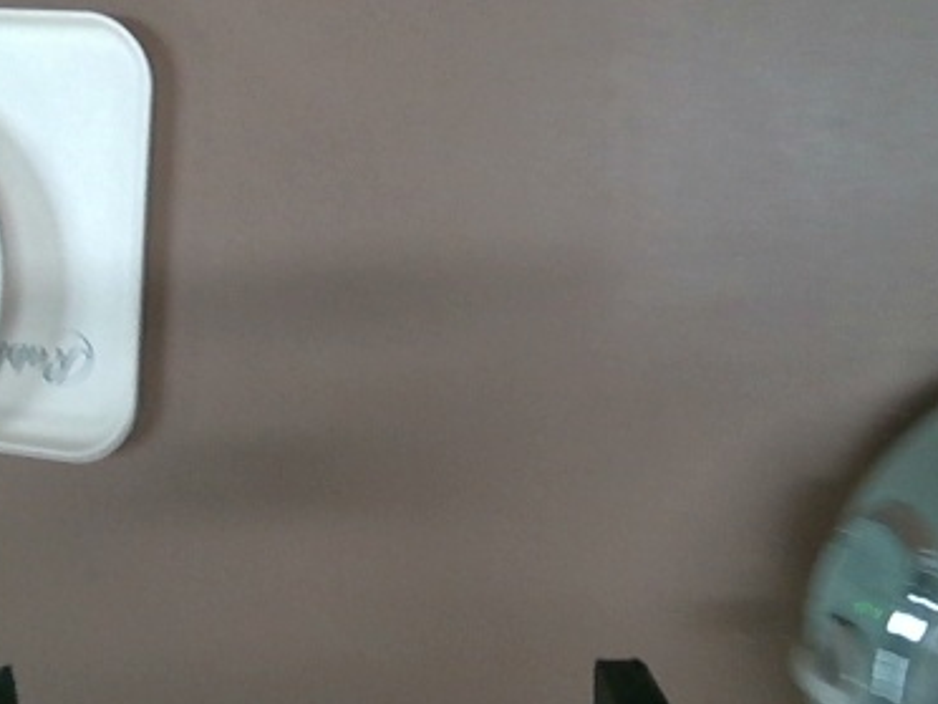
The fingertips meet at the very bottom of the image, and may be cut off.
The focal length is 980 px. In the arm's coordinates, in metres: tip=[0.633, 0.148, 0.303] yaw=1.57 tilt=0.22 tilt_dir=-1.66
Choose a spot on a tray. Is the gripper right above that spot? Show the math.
Tray: at (76, 142)
Going straight down, the gripper lands at: (486, 386)
Gap right in the picture ≈ -0.203 m
Gap up in the picture ≈ 0.120 m
Picture right, in the arm's axes = (cos(yaw), sin(yaw)) = (cos(1.57), sin(1.57)) = (0.001, 1.000)
Picture up, in the arm's axes = (-sin(yaw), cos(yaw)) = (-1.000, 0.001)
Move = gap right * picture right + gap up * picture up = -0.203 * (0.001, 1.000) + 0.120 * (-1.000, 0.001) = (-0.120, -0.203) m
Goal = tip + move = (0.633, 0.148) + (-0.120, -0.203) = (0.513, -0.055) m
Distance to move = sqrt((-0.120)^2 + (-0.203)^2) = 0.236 m
Lined up (within 0.02 m)? 0.236 >= 0.02, so no
